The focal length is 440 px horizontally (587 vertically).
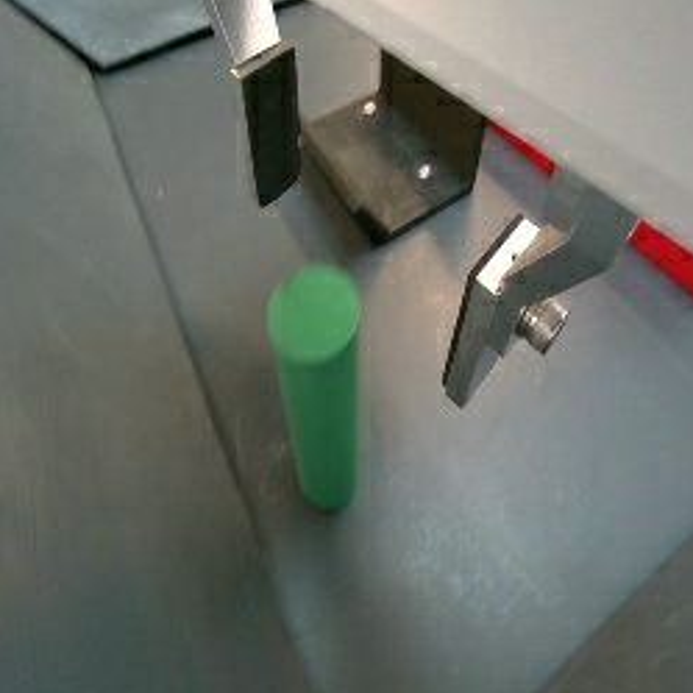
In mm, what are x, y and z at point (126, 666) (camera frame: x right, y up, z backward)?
(-73, -80, -141)

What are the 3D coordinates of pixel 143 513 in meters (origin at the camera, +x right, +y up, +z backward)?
(-0.084, -0.052, -0.176)

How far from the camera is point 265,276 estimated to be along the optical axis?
11.72 inches

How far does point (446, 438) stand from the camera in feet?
0.79

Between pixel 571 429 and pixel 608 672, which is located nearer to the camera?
pixel 608 672

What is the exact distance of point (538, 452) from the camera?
235mm

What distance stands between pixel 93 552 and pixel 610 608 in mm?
221

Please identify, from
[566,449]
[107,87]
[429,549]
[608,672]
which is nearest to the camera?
[608,672]

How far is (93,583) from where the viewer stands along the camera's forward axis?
0.15 metres

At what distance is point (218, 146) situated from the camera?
0.37 meters

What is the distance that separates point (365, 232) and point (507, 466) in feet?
0.51

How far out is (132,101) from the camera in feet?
1.32

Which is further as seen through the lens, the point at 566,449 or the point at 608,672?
the point at 566,449

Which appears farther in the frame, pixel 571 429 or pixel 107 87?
pixel 107 87

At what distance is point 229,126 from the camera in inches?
14.87

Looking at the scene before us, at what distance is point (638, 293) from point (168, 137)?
1.222 feet

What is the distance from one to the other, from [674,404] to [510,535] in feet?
0.39

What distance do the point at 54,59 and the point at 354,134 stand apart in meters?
0.27

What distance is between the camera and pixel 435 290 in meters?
0.29

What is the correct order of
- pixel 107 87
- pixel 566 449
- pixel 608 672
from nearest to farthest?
pixel 608 672
pixel 566 449
pixel 107 87

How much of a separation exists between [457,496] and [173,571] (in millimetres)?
138

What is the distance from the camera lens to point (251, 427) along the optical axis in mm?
245

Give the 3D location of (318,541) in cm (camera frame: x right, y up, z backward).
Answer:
(-1.4, -7.3, -21.6)
